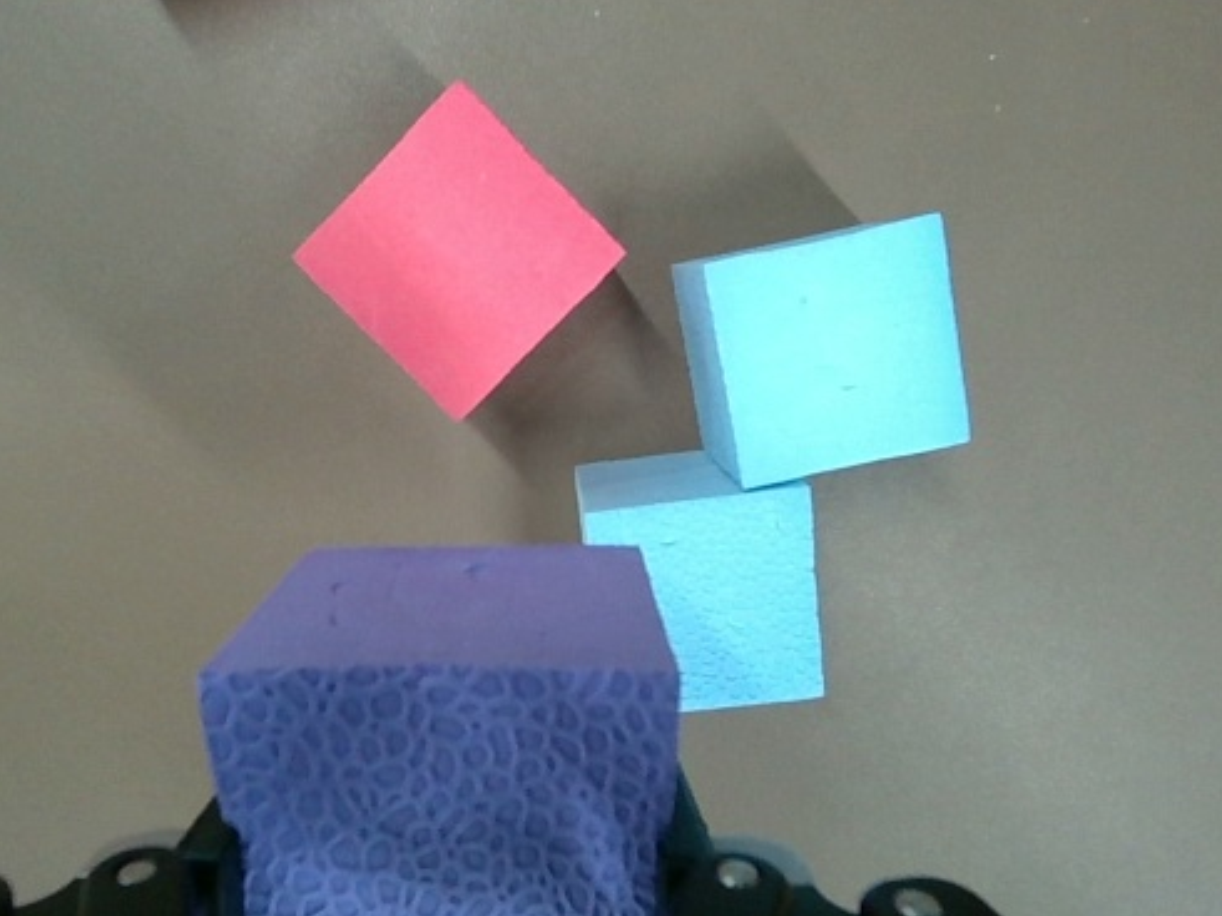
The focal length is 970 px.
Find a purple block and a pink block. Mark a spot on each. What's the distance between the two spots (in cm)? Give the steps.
Purple block: at (441, 723), depth ≈ 12.3 cm
Pink block: at (456, 255), depth ≈ 24.4 cm
Difference in the image plane ≈ 8.5 cm
Depth difference = 24.4 - 12.3 = 12.1 cm
Total distance = sqrt(difference in the image plane^2 + depth difference^2) = sqrt(8.5^2 + 12.1^2) = 14.8 cm
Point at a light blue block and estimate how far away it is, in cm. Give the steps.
Position in the image: (822, 342)
Edge pixels: (804, 241), (850, 467)
Size in pixels = sqrt((850 - 804)^2 + (467 - 241)^2) = 231 px
True size ≈ 6.0 cm
Depth = focal length * true size / size in pixels = 970 * 6.0 / 231 = 25.2 cm
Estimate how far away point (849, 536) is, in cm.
31.6
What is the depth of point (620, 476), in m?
0.29
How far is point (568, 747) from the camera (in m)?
0.12
